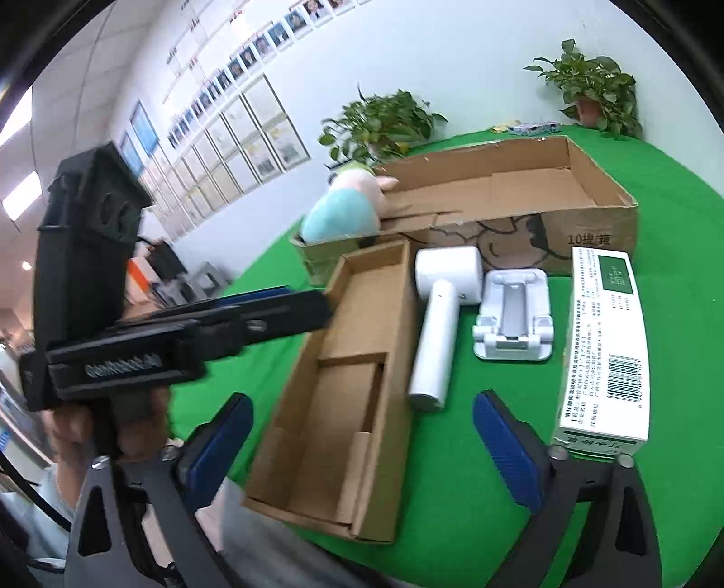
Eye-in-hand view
[request] whats closer to the camera the teal-and-pink plush at (344, 217) or the wide shallow carton at (588, 226)
Return JSON.
[reply] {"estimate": "wide shallow carton"}
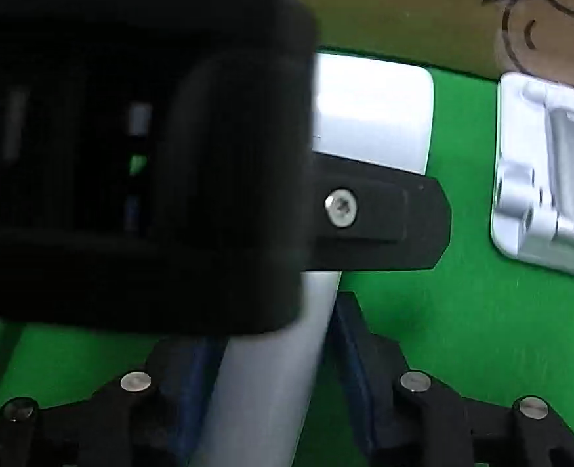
[request] whats closer to the camera the spot at (458, 414) or the spot at (382, 47)
Return JSON.
[reply] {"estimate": "spot at (458, 414)"}
